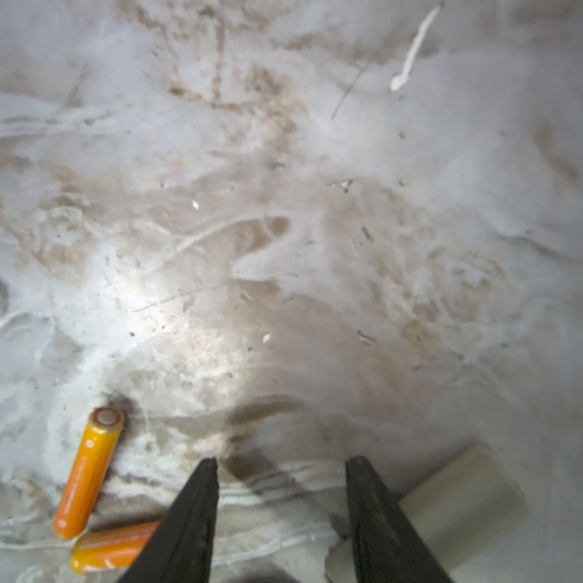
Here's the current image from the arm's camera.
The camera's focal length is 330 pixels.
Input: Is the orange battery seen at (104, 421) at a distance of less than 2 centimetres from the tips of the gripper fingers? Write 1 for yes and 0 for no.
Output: 0
